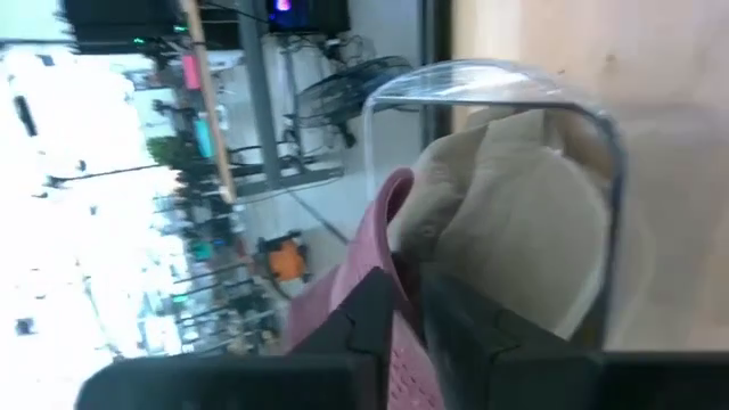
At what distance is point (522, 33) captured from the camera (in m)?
0.240

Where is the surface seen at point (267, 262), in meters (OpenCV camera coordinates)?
(-1.129, 0.607, 4.139)

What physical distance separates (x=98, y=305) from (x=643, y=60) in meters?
4.745

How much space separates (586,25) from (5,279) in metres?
4.553

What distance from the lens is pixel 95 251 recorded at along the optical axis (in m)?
3.571

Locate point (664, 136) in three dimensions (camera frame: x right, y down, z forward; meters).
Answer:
(0.148, -0.036, 0.182)

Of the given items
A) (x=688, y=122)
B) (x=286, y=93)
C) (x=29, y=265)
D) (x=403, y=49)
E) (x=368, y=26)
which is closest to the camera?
(x=688, y=122)

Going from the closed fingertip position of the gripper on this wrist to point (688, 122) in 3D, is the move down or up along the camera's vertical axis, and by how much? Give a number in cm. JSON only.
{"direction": "up", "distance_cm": 6.0}

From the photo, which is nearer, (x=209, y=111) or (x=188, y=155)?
(x=209, y=111)

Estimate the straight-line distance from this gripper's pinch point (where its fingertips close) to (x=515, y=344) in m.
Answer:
0.052

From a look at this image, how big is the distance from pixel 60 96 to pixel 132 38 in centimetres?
111.2

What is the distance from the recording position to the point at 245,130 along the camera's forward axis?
3049 mm

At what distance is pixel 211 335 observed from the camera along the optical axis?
4.513 meters

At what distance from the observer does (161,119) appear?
9.593ft

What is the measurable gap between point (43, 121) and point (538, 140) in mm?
3905

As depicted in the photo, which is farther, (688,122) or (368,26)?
(368,26)

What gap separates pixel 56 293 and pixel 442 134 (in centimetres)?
448.2

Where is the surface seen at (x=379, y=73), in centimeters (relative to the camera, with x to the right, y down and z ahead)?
(5.8, -63.7, 173.7)

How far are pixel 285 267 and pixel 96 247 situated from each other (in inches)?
72.70

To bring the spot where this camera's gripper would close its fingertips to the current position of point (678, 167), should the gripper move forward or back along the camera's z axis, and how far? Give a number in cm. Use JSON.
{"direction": "forward", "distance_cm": 7.0}

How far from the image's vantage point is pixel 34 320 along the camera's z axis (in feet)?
11.291

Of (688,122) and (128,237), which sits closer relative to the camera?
(688,122)

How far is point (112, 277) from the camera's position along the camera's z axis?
3749 millimetres

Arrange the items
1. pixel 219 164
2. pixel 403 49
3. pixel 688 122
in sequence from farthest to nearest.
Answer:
1. pixel 219 164
2. pixel 403 49
3. pixel 688 122

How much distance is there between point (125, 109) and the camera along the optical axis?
3.118 meters

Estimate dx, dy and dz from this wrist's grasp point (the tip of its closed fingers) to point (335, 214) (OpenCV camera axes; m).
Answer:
(-0.284, 0.034, 3.035)

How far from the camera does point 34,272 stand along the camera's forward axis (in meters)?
3.340
